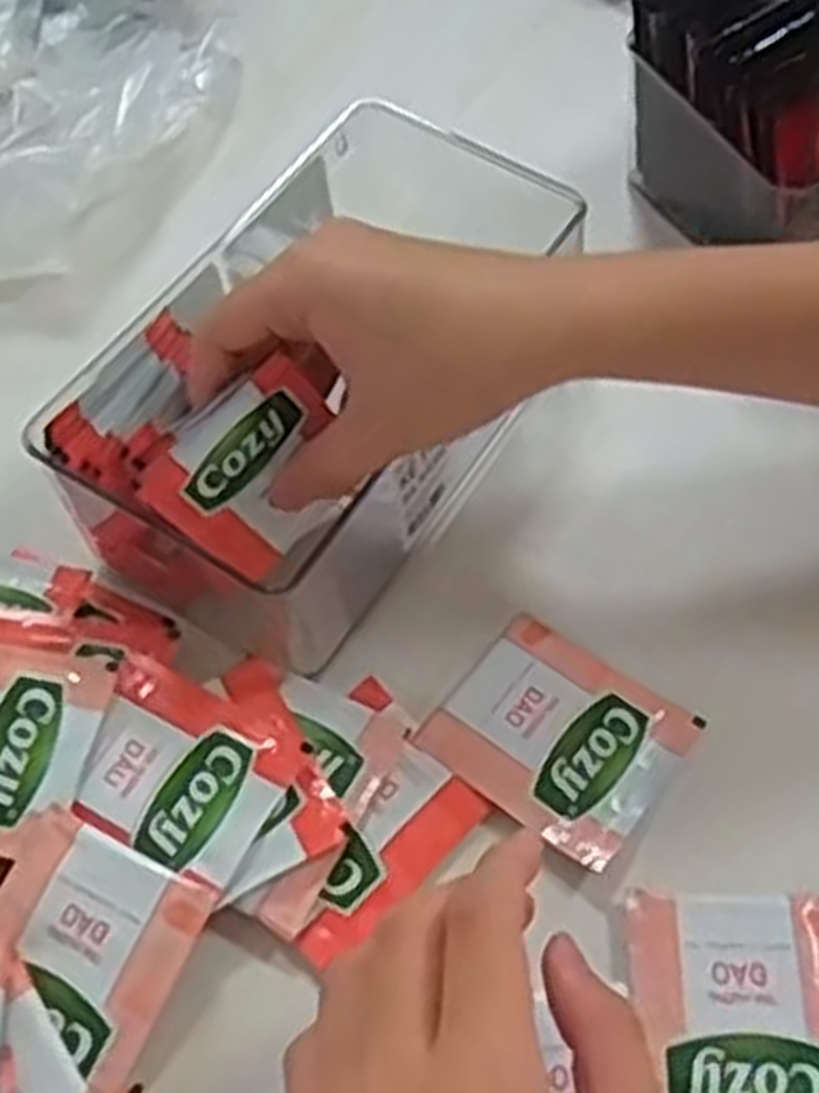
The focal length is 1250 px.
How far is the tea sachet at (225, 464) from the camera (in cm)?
43.2
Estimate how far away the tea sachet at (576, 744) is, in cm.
42.0
